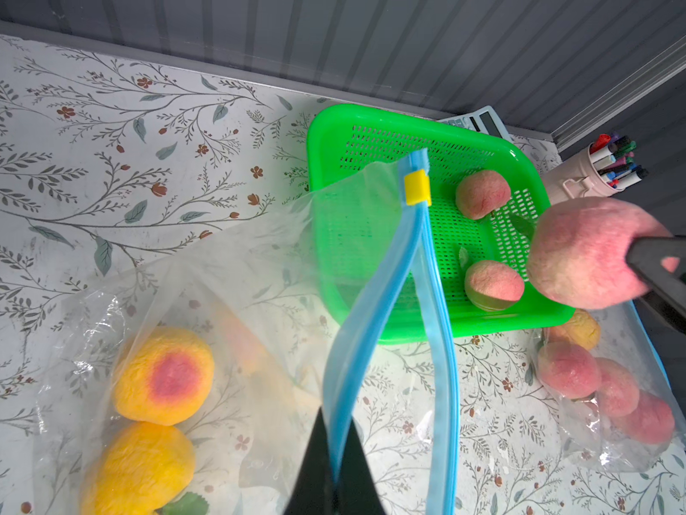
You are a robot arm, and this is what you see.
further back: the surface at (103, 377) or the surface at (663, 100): surface at (663, 100)
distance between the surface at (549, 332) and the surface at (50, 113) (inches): 27.6
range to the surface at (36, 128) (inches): 11.8
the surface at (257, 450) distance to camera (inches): 10.3
